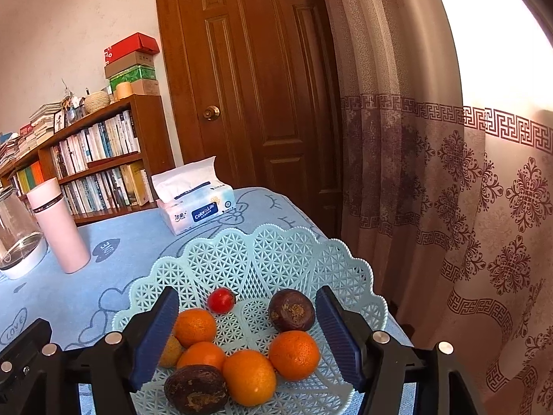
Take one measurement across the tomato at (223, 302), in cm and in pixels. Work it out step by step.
Physical size: about 2.4 cm
Endpoints: (211, 293), (231, 308)
Size in the image = sqrt((231 - 211)^2 + (308 - 293)^2) = 25 px
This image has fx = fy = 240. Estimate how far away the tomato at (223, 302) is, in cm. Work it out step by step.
Distance from the camera = focal length * physical size / size in the image = 240 * 2.4 / 25 = 23.0 cm
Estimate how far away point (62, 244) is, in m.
0.32
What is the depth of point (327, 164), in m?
1.07
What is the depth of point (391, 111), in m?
0.53
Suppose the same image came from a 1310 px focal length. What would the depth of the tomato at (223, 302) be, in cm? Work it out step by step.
Distance from the camera = focal length * physical size / size in the image = 1310 * 2.4 / 25 = 125.8 cm
